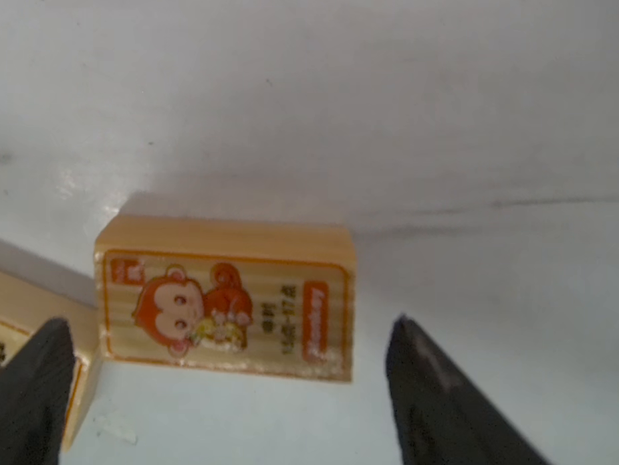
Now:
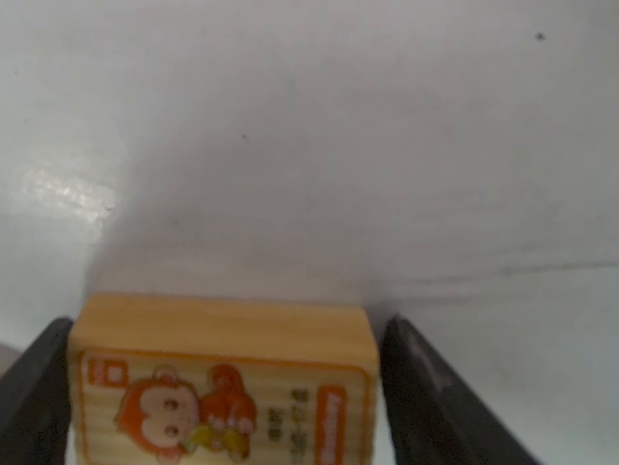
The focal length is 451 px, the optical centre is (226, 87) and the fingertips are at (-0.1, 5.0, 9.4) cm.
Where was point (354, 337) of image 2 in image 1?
[336, 242]
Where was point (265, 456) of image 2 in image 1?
[260, 347]
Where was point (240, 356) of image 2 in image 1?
[238, 256]
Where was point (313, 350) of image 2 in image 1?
[300, 251]
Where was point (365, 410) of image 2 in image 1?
[344, 304]
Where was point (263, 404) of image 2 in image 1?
[257, 299]
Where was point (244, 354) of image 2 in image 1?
[241, 254]
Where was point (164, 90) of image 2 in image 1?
[199, 41]
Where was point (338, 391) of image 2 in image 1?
[321, 287]
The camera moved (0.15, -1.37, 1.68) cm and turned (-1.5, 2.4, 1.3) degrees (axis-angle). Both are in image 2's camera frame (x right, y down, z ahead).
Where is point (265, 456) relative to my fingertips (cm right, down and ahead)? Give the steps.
Match in image 1: (260, 347)
Lens distortion: small
Corrected for the turn = (260, 347) rotated by (1.5, -2.4, -1.3) degrees = (246, 330)
Disparity in y = 330 − 456 = -126 px
Pixels from centre = 330 − 87 = 243 px
Depth = (focal length × move down − pixels from centre × move ahead) / disparity = (451 × (-1.37) − 243 × 1.68) / (-126) = (-617.87 − 408.24) / (-126) = -1026.11 / (-126) = 8.1 cm
Right of the camera ≈ 0.7 cm
Down from the camera ≈ 6.2 cm
From the fingertips = (right, down, depth) − fingertips = (0.7, 6.2, 8.1) − (-0.1, 5.0, 9.4) = (0.8, 1.2, -1.3) cm
Is that point where the fingertips would close? yes
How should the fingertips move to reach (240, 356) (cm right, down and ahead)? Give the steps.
Match in image 1: (238, 256)
Lens distortion: small
Corrected for the turn = (238, 256) rotated by (1.5, -2.4, -1.3) degrees = (223, 242)
Disparity in y = 242 − 356 = -114 px
Pixels from centre = 242 − 87 = 155 px
Depth = (focal length × move down − pixels from centre × move ahead) / disparity = (451 × (-1.37) − 155 × 1.68) / (-114) = (-617.87 − 260.4) / (-114) = -878.27 / (-114) = 7.7 cm
Right of the camera ≈ 0.2 cm
Down from the camera ≈ 4.3 cm
From the fingertips = (right, down, depth) − fingertips = (0.2, 4.3, 7.7) − (-0.1, 5.0, 9.4) = (0.3, -0.7, -1.7) cm
Is that point where the fingertips would close? maybe
